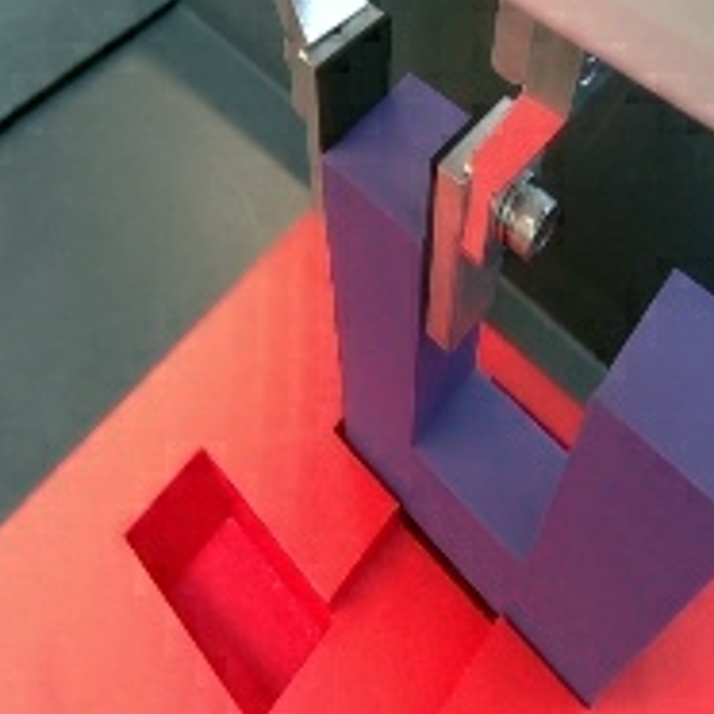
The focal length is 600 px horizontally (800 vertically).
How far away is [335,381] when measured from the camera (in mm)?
219

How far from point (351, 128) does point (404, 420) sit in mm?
66

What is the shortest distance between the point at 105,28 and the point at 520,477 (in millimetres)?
356

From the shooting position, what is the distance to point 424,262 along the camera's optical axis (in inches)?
5.11

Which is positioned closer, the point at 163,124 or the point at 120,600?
the point at 120,600

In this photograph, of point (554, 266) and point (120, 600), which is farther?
point (554, 266)

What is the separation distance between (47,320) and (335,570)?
20.0 cm

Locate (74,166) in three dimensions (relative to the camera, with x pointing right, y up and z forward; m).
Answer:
(-0.164, 0.083, 0.352)

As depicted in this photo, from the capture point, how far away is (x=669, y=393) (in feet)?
0.349

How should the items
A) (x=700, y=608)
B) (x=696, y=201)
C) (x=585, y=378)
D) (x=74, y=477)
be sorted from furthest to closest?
(x=585, y=378), (x=696, y=201), (x=74, y=477), (x=700, y=608)

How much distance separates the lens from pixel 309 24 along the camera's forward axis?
0.422 feet

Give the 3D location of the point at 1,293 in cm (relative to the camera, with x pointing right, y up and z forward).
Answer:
(-18.5, 2.5, 31.4)

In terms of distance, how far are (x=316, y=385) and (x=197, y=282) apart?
120mm

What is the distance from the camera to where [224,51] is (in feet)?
1.287

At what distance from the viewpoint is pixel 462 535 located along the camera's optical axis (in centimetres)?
18.3

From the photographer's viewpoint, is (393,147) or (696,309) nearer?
(696,309)

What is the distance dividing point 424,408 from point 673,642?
3.60 inches

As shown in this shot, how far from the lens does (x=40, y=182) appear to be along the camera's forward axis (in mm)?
348

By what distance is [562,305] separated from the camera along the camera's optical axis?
11.19 inches

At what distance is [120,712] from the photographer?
173 millimetres

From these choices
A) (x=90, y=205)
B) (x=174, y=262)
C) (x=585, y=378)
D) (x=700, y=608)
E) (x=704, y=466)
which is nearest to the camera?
(x=704, y=466)

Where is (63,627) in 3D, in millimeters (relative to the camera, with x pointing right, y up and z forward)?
(-91, -63, 185)

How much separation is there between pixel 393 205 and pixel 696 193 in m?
0.158
